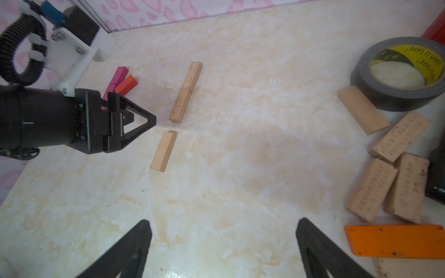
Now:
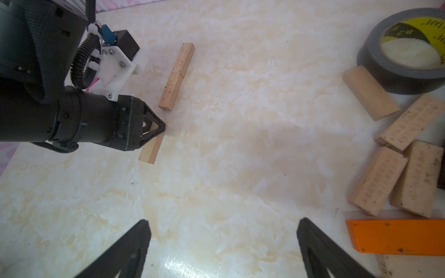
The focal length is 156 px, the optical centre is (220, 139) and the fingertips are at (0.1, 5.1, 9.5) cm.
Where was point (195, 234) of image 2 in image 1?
[203, 239]
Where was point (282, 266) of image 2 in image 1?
[286, 269]
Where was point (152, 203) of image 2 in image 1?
[161, 209]
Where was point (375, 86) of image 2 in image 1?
[366, 103]
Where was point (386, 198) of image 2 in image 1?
[379, 205]
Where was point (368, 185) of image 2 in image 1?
[362, 193]
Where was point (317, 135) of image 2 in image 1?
[316, 147]
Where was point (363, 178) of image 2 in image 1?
[359, 187]
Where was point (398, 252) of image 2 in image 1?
[392, 255]
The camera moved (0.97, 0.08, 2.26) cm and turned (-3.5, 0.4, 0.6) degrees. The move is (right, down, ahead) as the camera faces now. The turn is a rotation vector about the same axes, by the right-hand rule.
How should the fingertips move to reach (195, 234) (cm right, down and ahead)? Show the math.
Same point in image 1: (203, 239)
Lens distortion: small
Corrected for the turn = (203, 239) rotated by (3.5, -0.4, -0.6) degrees = (203, 226)
Shift in x = 203 − 195 = 8 px, too small to triangulate
Depth by eye ≈ 23.0 cm
Right of the camera ≈ -3.6 cm
Down from the camera ≈ 13.1 cm
From the fingertips = (right, down, depth) − fingertips = (-3.6, 13.1, 23.0) − (0.1, 5.1, 9.5) = (-3.7, 8.0, 13.5) cm
Between the fingers? no
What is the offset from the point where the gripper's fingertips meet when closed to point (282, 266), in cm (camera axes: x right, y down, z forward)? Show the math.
Same point in image 1: (286, 269)
Lens distortion: small
Corrected for the turn = (286, 269) rotated by (3.5, -0.4, -0.6) degrees = (283, 253)
Shift in y = 253 − 266 = -13 px
Pixels from centre = 253 − 139 = 114 px
Depth = (focal length × move down − pixels from centre × move ahead) ÷ shift = (156 × 0.08 − 114 × 2.26) ÷ (-13) = (12.48 − 257.64) ÷ (-13) = -245.16 ÷ (-13) = 18.9 cm
Right of the camera ≈ 7.6 cm
Down from the camera ≈ 14.4 cm
From the fingertips = (right, down, depth) − fingertips = (7.6, 14.4, 18.9) − (0.1, 5.1, 9.5) = (7.5, 9.3, 9.4) cm
Between the fingers? no
